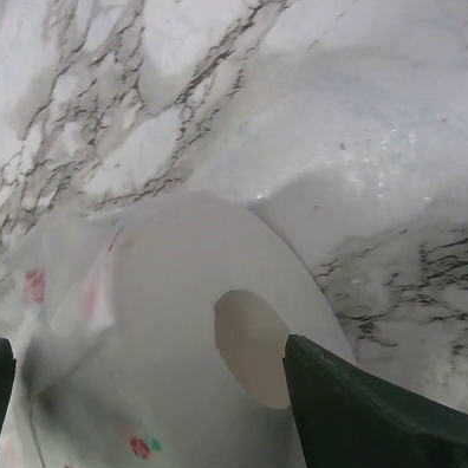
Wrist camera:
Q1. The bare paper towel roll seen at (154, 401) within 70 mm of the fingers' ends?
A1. yep

